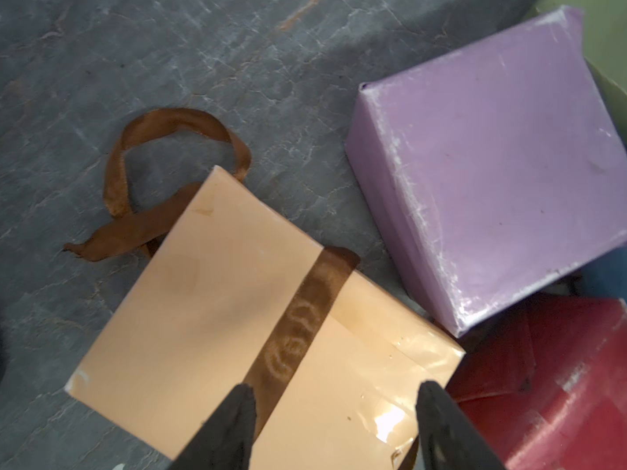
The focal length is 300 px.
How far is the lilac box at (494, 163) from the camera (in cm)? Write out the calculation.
True size ≈ 12.7 cm
Edge pixels: (452, 52), (542, 287)
Size in pixels = √((542 - 452)² + (287 - 52)²) = 252 px
Distance from the camera = focal length × true size / size in pixels = 300 × 12.7 / 252 = 15.1 cm
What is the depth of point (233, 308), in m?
0.156
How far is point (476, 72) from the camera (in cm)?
16.0
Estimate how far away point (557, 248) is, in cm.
16.0
